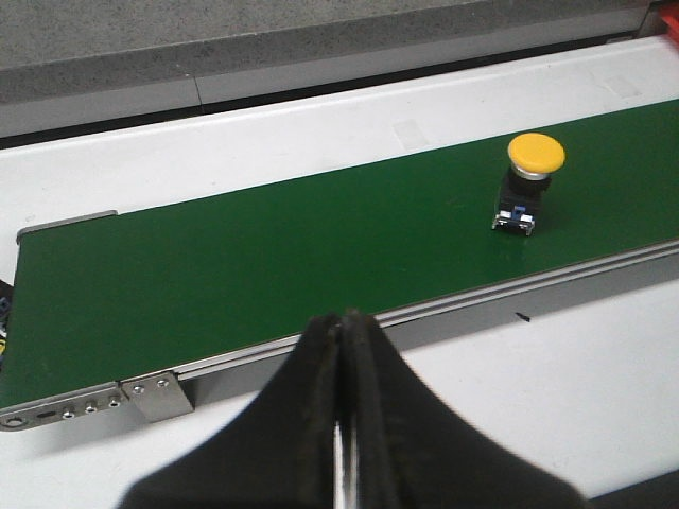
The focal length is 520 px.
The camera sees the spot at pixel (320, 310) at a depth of 37.4 centimetres.
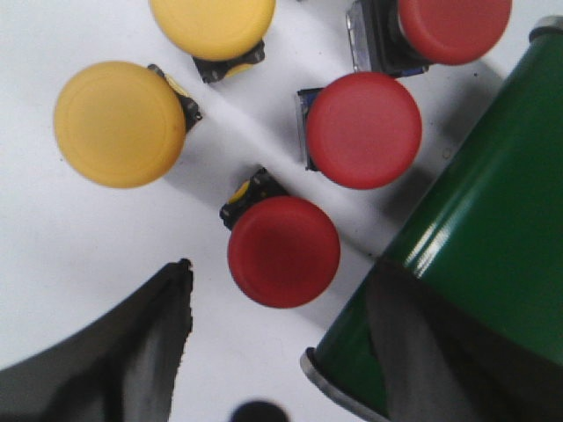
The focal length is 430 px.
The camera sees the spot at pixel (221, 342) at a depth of 22.7 centimetres.
